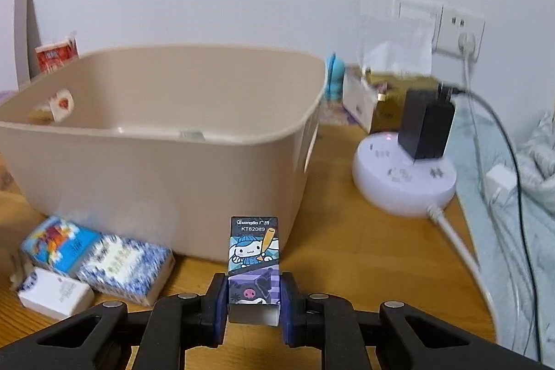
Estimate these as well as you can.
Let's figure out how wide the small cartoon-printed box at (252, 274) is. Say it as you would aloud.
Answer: Two centimetres.
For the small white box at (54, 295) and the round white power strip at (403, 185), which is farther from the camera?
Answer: The round white power strip.
